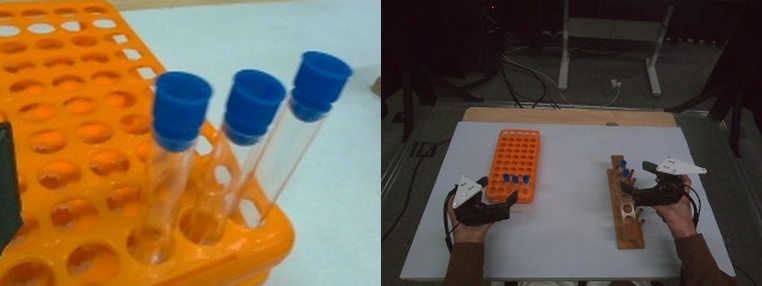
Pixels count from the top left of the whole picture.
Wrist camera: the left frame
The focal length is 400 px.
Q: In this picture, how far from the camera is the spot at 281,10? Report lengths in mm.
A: 492 mm
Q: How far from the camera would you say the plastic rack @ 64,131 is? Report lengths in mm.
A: 191 mm
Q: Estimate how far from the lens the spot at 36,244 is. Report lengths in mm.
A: 144 mm
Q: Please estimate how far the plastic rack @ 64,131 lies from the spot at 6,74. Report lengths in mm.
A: 58 mm
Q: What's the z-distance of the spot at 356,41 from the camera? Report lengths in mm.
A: 458 mm
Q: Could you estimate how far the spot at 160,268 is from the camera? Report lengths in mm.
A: 146 mm
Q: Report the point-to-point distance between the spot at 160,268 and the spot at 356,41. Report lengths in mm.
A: 406 mm
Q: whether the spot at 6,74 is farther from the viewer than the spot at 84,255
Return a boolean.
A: True
